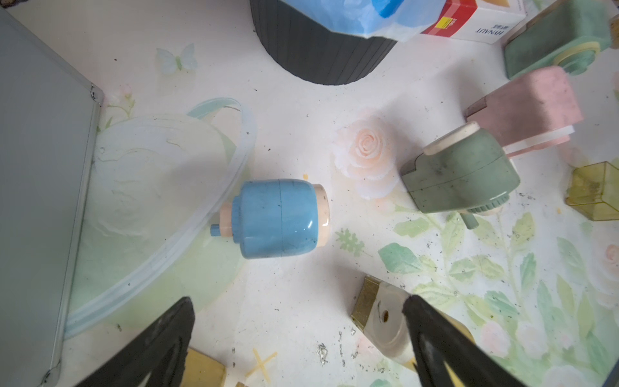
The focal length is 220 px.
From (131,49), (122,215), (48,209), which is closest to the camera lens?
(48,209)

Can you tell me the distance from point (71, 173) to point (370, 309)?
11.38 inches

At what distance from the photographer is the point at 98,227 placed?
0.206 metres

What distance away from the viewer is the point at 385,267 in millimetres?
243

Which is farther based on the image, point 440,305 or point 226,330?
point 440,305

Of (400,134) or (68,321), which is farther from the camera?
(400,134)

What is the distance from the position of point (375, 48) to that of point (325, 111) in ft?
0.257

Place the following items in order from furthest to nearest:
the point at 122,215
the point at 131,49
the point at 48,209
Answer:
the point at 131,49, the point at 122,215, the point at 48,209

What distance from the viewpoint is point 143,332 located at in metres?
0.073

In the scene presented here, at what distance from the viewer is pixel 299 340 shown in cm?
21.6

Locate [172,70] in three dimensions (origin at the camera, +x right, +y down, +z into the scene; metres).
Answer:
(-0.145, -0.122, 0.243)

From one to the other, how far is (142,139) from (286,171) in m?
0.152

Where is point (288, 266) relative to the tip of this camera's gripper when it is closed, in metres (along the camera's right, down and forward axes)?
(-0.015, 0.027, 0.132)

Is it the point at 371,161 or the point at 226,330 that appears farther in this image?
the point at 371,161

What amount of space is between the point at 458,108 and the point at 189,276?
381 millimetres

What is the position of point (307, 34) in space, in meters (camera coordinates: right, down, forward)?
(0.005, -0.132, 0.201)

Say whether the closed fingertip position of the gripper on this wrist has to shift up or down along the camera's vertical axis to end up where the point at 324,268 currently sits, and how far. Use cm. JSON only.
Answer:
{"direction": "down", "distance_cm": 3.1}

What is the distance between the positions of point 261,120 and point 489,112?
27.3 centimetres

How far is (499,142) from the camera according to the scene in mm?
260

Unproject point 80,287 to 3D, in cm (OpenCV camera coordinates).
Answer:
(-20.0, 8.4, 19.6)

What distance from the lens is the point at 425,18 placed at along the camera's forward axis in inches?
6.77

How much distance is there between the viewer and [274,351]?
21.1 cm

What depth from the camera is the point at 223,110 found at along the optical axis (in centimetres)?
24.5

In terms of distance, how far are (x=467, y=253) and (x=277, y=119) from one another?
0.896 feet

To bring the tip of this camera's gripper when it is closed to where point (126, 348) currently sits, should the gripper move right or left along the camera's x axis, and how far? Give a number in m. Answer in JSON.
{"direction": "left", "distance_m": 0.055}

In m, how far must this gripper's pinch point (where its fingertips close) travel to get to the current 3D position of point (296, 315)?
0.144

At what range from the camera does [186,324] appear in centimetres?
9.0
